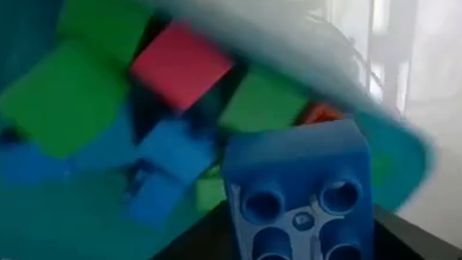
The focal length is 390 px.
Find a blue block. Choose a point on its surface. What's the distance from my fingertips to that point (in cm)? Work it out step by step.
Where the fingertips would meet: at (306, 221), depth ≈ 10.9 cm
Blue block: at (297, 169), depth ≈ 8.2 cm
Ahead = object depth - fingertip depth = 8.2 - 10.9 = -2.7 cm
Right of the fingertips ≈ -0.5 cm
Down from the fingertips ≈ -1.6 cm
Total distance = √(ahead² + right² + down²) = √((-2.7)² + (-0.5)² + (-1.6)²) = 3.2 cm
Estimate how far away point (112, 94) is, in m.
0.153
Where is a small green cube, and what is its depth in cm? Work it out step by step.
Location: (59, 105)
Edge pixels: (25, 135), (109, 64)
Span in the image = √((109 - 25)² + (135 - 64)²) = 110 px
Physical span ≈ 4.1 cm
Depth = focal length · physical span / span in the image = 390 · 4.1 / 110 = 14.5 cm
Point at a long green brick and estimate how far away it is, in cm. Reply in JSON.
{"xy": [265, 106], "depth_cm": 17.6}
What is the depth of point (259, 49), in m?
0.201
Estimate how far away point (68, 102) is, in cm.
14.1
